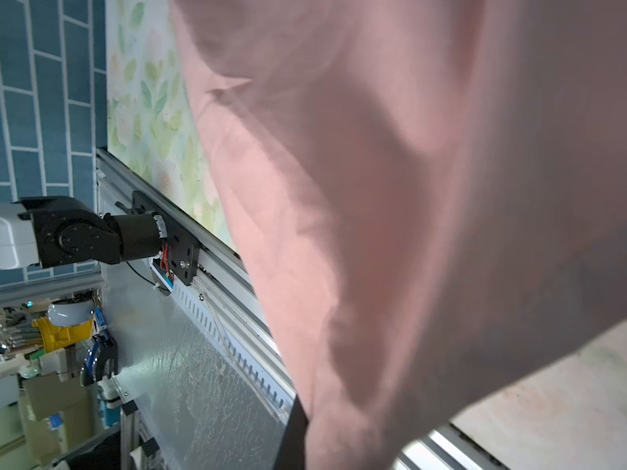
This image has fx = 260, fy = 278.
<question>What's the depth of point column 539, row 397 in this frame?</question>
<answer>15.8 cm.</answer>
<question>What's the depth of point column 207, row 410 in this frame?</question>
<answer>40.0 cm.</answer>
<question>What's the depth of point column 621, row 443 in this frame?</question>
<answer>13.9 cm.</answer>
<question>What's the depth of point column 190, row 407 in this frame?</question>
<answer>43.3 cm.</answer>
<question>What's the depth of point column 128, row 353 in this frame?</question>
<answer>59.2 cm.</answer>
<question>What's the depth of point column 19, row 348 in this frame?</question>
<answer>63.6 cm.</answer>
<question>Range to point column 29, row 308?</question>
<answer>65.5 cm.</answer>
